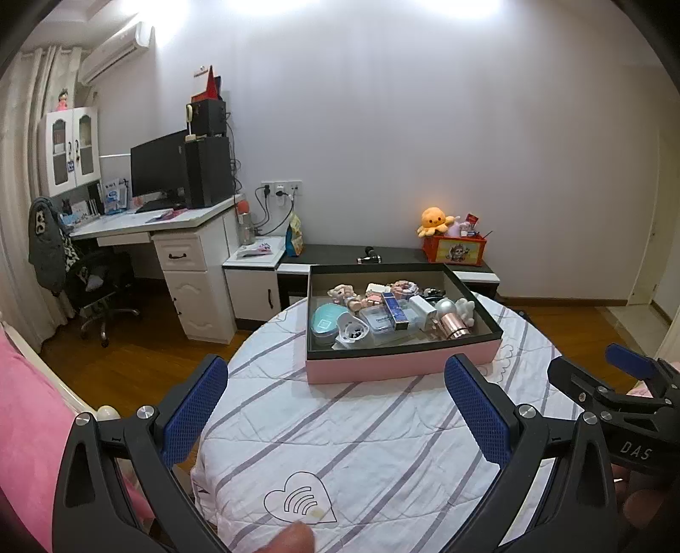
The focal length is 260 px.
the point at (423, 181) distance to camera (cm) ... 135.2
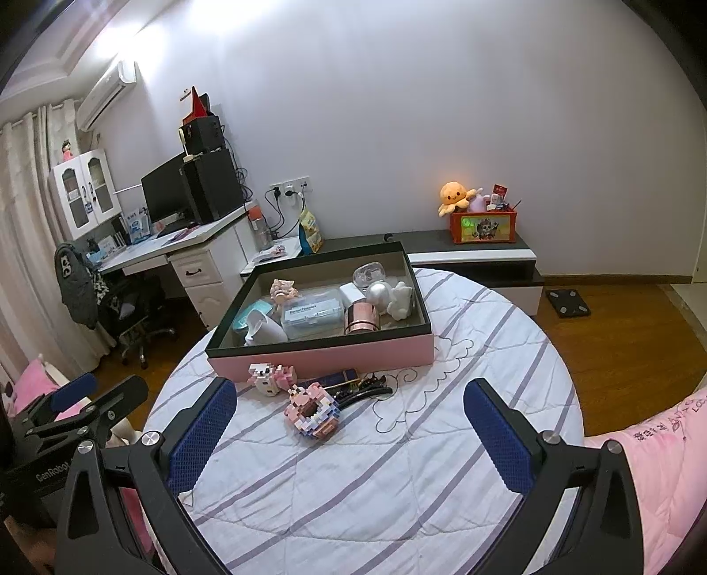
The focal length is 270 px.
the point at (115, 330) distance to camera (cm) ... 138.3
